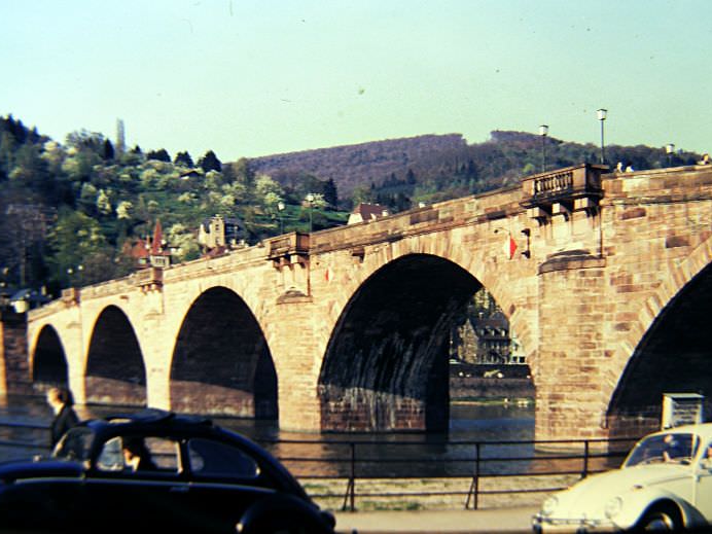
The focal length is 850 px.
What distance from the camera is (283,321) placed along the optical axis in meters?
34.8

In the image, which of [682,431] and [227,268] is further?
[227,268]

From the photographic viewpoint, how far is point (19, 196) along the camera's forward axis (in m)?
33.9

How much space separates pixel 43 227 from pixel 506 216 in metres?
22.9

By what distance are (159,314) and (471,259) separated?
27299 millimetres

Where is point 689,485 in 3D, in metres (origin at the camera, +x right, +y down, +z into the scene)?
(3.67, 2.40, 9.27)

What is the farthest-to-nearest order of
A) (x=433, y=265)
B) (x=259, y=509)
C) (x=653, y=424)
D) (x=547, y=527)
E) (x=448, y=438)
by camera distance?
(x=448, y=438) → (x=433, y=265) → (x=653, y=424) → (x=547, y=527) → (x=259, y=509)

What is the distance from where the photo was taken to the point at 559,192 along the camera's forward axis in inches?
830

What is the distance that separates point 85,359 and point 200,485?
190 ft

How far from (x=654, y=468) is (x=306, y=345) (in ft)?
80.3

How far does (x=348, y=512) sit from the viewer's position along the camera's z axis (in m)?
12.4

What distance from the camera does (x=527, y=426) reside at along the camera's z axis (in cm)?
4414

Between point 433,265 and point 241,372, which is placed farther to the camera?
point 241,372

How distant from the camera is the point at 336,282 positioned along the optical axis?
105 feet

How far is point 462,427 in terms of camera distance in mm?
42540

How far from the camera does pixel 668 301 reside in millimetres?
19086

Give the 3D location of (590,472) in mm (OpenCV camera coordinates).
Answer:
(4454, 3916, 16083)

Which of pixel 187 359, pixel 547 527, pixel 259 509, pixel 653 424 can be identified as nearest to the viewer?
pixel 259 509

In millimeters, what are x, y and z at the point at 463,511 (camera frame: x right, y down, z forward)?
(1587, 3614, 12506)

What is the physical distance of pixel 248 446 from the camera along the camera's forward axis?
8285mm

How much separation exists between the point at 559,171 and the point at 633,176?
1.82m

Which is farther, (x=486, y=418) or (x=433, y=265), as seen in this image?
(x=486, y=418)

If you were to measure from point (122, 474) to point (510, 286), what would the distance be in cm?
1720
